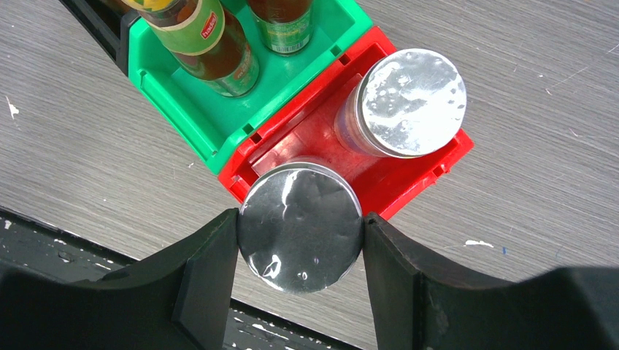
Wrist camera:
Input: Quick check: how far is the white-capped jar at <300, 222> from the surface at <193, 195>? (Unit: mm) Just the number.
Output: 222
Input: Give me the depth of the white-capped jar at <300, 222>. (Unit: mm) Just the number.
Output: 135
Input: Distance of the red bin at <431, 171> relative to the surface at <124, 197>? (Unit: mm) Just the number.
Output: 299
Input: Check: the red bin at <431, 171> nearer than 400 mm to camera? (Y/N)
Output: Y
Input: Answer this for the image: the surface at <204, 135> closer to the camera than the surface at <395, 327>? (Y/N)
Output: N
